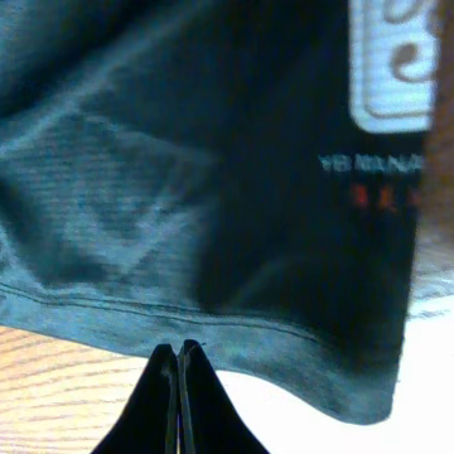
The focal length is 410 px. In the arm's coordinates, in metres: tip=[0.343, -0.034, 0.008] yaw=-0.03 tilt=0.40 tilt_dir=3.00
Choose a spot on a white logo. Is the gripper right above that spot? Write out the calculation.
White logo: at (395, 69)
Going straight down, the gripper lands at: (202, 328)
Gap right in the picture ~ 0.035 m
Gap up in the picture ~ 0.066 m
Picture right, in the arm's axes = (cos(yaw), sin(yaw)) = (cos(-0.03), sin(-0.03)) = (1.000, -0.030)
Picture up, in the arm's axes = (-sin(yaw), cos(yaw)) = (0.030, 1.000)
Move = gap right * picture right + gap up * picture up = 0.035 * (1.000, -0.030) + 0.066 * (0.030, 1.000) = (0.037, 0.065) m
Target = tip + move = (0.343, -0.034) + (0.037, 0.065) = (0.380, 0.031) m
Length of the move = sqrt(0.037**2 + 0.065**2) = 0.075 m
Lined up (within 0.02 m)? 0.075 >= 0.02, so no
